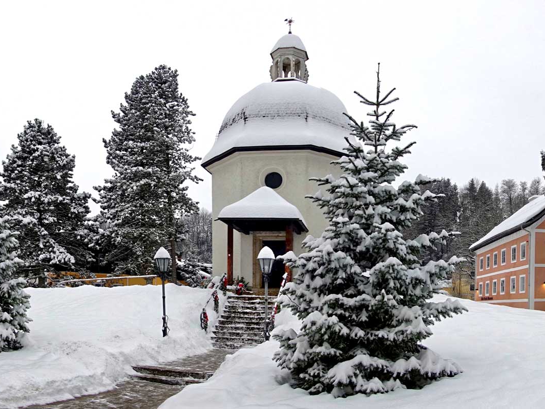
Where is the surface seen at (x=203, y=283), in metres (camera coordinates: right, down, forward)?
(-3.11, 3.55, 20.15)

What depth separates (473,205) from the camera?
64310 mm

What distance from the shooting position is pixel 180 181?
2700 cm

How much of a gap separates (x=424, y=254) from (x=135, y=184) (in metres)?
21.6

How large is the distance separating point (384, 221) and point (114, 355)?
7726 millimetres

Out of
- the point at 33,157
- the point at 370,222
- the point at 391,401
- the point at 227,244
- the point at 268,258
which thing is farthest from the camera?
the point at 33,157

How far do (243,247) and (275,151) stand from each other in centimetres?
476

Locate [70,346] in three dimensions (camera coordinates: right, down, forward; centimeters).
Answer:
(-485, 341, 1087)

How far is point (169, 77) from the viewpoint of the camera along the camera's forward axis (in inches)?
1169

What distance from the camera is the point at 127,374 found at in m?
10.7

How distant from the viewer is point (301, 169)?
825 inches

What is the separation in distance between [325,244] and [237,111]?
17853mm

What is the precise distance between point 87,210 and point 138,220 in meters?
5.03

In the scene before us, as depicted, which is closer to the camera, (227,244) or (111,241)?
(227,244)

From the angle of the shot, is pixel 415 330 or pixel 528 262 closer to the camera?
pixel 415 330

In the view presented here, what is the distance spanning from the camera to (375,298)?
6544 mm

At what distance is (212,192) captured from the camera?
22917mm

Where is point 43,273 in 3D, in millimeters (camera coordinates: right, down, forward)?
(-13320, 4035, 26362)

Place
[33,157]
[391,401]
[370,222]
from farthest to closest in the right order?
[33,157] > [370,222] > [391,401]

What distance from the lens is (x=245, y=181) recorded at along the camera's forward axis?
2126 cm

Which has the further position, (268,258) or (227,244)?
(227,244)

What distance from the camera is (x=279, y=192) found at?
2098 centimetres

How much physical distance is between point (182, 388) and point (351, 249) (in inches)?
207
